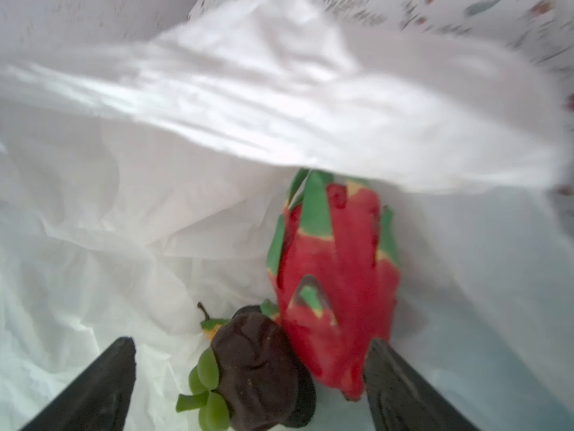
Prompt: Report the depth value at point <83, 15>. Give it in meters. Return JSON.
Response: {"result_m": 0.377}

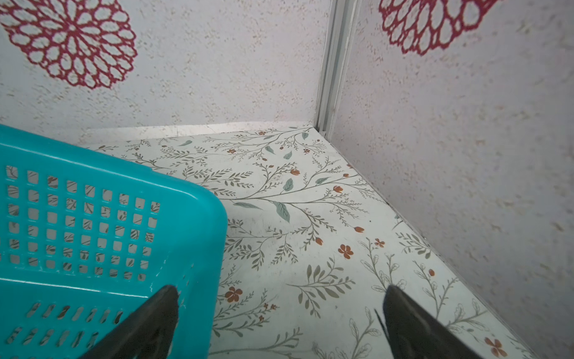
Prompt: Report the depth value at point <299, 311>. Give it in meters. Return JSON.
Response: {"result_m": 0.190}

